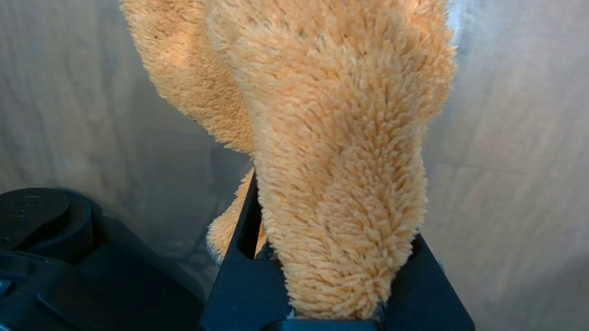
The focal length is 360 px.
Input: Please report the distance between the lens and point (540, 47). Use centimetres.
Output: 37.8 cm.
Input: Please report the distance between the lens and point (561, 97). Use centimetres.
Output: 40.0 cm.
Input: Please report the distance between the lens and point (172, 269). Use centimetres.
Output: 53.6 cm.
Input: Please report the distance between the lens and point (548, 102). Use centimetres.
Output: 40.3 cm.
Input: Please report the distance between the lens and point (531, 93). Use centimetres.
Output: 39.8 cm.
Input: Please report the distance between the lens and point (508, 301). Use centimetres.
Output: 52.9 cm.
